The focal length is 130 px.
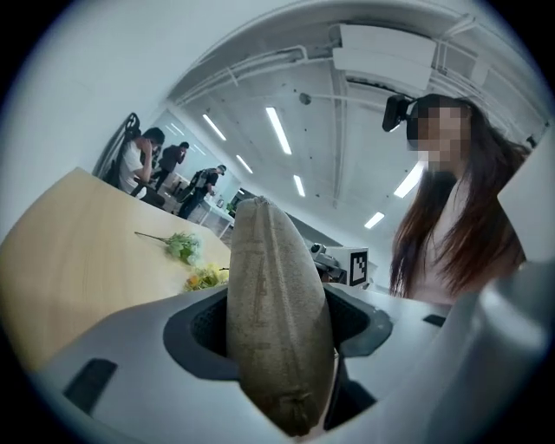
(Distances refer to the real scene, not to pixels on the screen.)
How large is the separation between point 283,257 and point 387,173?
340.7 cm

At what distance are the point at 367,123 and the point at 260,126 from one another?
2999 mm

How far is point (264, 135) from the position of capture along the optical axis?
12.544 feet

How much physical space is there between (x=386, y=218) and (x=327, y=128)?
3.27 m

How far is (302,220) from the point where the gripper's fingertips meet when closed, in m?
5.12

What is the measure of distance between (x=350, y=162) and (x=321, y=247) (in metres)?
3.37

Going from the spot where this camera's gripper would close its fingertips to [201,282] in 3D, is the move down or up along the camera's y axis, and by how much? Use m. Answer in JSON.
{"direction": "down", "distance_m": 0.133}

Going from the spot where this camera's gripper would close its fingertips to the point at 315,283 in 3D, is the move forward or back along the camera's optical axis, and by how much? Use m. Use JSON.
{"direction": "back", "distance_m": 0.020}

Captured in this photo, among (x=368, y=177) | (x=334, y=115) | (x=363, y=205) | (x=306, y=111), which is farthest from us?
(x=363, y=205)

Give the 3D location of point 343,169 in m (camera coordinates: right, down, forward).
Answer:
(1.693, -1.325, 3.143)

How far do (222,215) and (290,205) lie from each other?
316.6cm

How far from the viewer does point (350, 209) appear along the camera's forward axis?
4.48 metres

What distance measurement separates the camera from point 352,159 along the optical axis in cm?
266.7

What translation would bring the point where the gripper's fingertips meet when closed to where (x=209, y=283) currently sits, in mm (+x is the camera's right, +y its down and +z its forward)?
(-216, 135, 226)

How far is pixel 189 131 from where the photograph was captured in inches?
140.64

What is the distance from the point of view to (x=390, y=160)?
2.02 metres

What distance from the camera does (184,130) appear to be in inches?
134.87

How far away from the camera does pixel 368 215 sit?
3998 millimetres

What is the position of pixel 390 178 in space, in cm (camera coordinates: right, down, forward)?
(248.8, -92.7, 234.9)

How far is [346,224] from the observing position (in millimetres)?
5125

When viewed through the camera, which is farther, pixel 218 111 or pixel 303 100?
pixel 218 111

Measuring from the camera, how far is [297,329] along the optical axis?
0.220 feet

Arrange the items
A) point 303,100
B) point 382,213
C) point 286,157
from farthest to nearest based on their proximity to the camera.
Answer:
1. point 286,157
2. point 382,213
3. point 303,100

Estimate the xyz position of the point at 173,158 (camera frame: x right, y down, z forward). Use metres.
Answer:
(-2.364, -1.365, 2.281)

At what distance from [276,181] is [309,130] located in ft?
10.41

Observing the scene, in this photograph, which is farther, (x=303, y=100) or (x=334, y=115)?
(x=334, y=115)
